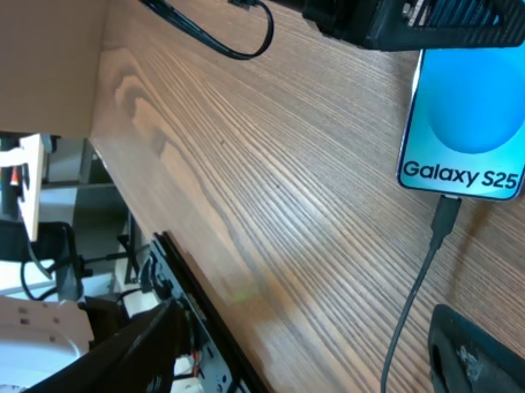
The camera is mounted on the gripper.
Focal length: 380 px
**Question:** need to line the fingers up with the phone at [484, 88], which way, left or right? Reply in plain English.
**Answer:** The lateral correction needed for the phone at [484, 88] is to the right.

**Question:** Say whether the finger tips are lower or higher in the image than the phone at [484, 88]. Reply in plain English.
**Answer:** In the image, the finger tips appear lower than the phone at [484, 88].

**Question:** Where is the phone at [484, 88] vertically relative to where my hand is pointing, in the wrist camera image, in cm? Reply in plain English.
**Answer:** The tool-frame vertical offset from the gripper line to the phone at [484, 88] comes out to 3.7 cm up.

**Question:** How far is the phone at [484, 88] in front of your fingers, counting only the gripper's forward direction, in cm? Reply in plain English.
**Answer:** The forward offset of the phone at [484, 88] from the gripper's fingertips along the gripper's pointing direction is 12.3 cm.

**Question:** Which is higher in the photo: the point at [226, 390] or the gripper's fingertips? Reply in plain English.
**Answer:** The gripper's fingertips are higher in the photo.

